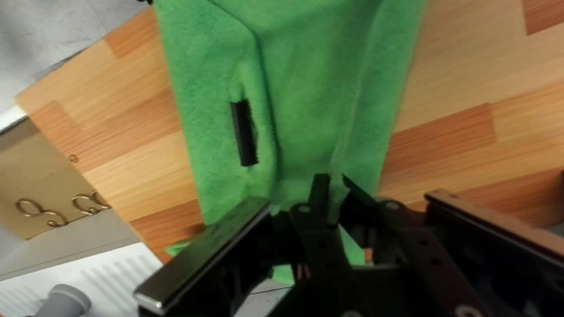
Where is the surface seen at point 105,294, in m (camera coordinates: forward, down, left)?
(0.397, 0.166, 0.216)

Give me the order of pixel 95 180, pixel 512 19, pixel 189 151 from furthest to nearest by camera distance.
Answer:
pixel 95 180 > pixel 189 151 > pixel 512 19

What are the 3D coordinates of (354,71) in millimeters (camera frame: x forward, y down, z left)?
(186, -51, -42)

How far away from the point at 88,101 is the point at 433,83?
24.7 centimetres

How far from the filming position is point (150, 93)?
0.769ft

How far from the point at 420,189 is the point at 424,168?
0.057ft

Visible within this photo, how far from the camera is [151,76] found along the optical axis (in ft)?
0.745

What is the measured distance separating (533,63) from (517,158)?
0.204 ft

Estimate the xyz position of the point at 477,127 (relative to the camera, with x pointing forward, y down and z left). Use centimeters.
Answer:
(20.2, -2.0, -12.3)

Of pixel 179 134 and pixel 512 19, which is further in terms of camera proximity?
pixel 179 134

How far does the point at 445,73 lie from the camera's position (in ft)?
0.620

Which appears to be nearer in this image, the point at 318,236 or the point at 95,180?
the point at 318,236

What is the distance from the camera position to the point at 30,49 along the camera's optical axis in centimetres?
91.2

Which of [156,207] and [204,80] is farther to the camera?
[156,207]

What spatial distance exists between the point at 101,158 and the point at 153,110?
0.256 feet

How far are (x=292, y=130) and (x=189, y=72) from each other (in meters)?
0.074

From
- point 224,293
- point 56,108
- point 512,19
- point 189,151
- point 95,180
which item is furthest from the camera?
point 95,180

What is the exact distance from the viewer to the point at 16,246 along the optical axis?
517mm

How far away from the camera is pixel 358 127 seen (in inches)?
7.50

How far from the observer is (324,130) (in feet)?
0.679

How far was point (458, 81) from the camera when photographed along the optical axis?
0.190 meters

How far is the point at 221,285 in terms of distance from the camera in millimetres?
91

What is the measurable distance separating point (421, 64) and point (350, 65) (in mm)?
42
